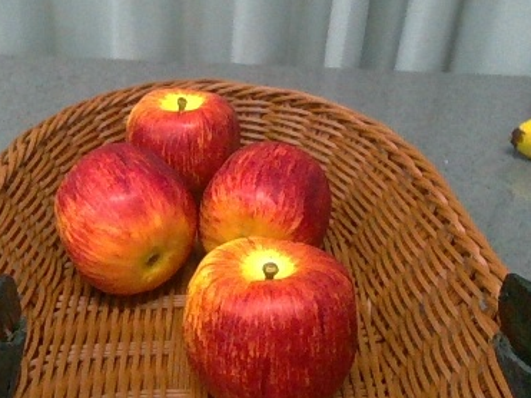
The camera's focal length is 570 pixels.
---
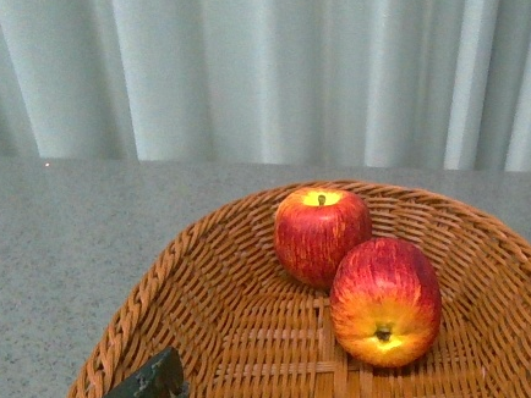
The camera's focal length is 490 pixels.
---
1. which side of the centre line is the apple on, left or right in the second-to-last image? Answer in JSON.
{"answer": "left"}
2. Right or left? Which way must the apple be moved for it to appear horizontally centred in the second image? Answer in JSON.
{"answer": "left"}
